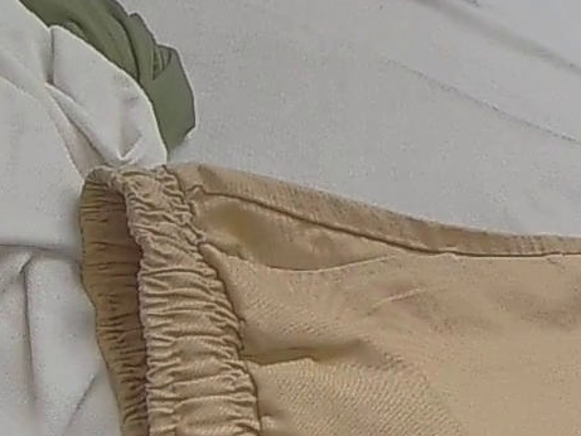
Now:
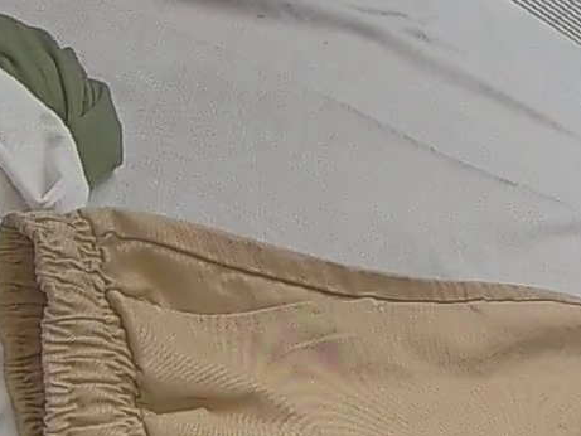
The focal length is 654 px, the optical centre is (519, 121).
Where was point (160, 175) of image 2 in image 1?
[234, 137]
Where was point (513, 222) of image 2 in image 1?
[579, 178]
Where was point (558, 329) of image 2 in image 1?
out of view
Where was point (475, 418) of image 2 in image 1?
[564, 369]
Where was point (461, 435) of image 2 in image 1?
[554, 385]
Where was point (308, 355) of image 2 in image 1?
[397, 310]
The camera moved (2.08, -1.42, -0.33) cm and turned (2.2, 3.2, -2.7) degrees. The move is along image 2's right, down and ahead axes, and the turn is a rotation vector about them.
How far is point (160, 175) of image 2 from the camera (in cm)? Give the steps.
Match in image 1: (234, 137)
Lens distortion: too large to triangulate
Depth by eye ≈ 30.3 cm
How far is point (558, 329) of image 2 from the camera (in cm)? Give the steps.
Match in image 1: out of view, so can't triangulate
Depth by eye ≈ 42.5 cm
